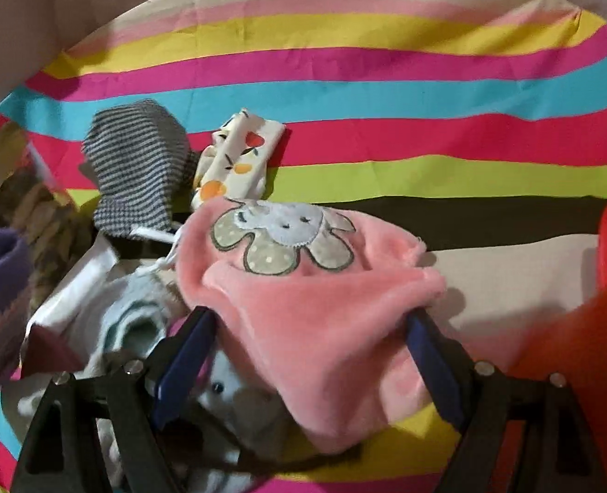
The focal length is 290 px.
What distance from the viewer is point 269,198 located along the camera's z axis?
8.13 inches

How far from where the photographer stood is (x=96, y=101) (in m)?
0.273

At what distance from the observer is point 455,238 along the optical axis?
0.537 feet

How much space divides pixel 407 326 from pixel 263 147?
0.574ft

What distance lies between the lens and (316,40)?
259mm

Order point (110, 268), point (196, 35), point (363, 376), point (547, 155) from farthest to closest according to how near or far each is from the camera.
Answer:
point (196, 35)
point (547, 155)
point (110, 268)
point (363, 376)

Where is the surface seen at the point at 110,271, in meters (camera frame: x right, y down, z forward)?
(-0.135, 0.019, 0.166)

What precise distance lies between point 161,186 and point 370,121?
0.190m

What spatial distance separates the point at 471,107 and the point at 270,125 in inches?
8.08

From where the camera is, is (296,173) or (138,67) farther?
(138,67)

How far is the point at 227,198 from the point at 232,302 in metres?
0.064

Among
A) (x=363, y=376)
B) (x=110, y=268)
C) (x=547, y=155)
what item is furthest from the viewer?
(x=547, y=155)

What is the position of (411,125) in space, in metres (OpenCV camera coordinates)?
(0.099, -0.110, 0.232)

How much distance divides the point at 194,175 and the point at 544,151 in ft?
1.036

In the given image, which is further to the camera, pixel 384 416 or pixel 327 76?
pixel 327 76

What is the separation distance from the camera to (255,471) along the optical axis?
0.331 feet

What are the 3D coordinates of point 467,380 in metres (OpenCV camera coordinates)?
(0.048, 0.040, 0.067)

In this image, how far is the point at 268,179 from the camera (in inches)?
8.57

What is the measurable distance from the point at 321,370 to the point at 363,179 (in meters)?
0.147

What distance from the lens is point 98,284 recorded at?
0.158 meters

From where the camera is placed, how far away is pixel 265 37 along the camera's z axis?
26.0cm

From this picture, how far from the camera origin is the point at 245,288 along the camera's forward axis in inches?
4.43

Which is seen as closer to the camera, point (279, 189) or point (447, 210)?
point (447, 210)
